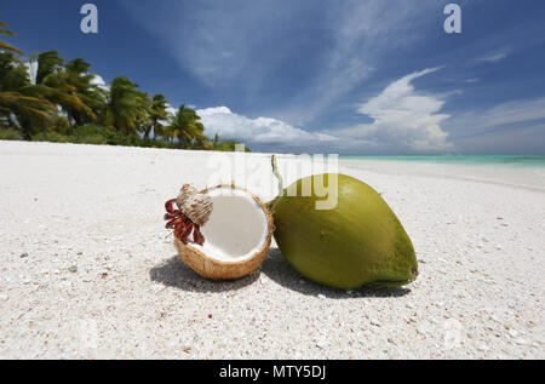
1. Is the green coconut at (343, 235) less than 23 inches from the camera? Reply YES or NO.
YES
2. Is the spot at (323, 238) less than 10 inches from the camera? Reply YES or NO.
NO
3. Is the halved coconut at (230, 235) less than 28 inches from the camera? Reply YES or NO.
YES
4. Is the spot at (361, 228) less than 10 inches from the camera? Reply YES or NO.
NO
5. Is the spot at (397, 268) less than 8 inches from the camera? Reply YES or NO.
NO
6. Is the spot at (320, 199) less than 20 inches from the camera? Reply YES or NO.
YES
